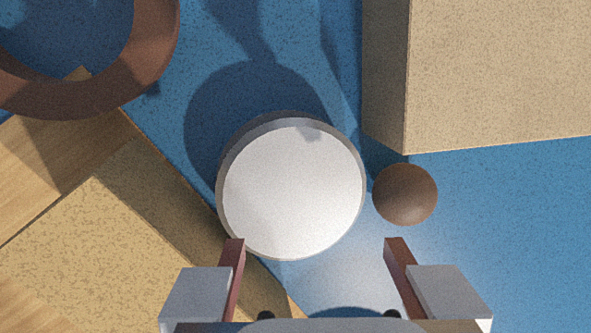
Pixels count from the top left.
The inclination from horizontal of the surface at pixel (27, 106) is 0°.
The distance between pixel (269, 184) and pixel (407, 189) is 8.0 cm.
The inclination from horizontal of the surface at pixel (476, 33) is 0°.
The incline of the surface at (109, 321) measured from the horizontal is 0°.
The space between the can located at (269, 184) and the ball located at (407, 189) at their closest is 1.1 cm.
